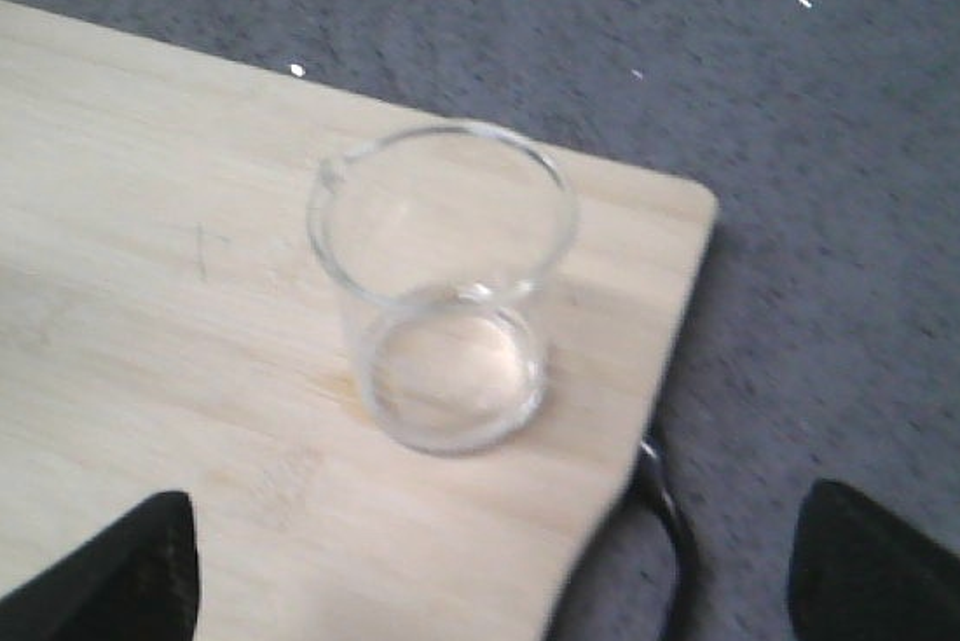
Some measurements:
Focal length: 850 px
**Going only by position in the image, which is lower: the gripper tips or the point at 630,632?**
The point at 630,632 is lower in the image.

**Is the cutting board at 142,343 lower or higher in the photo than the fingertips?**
In the photo, the cutting board at 142,343 appears higher than the fingertips.

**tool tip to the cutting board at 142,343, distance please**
The gap is 0.130 m.

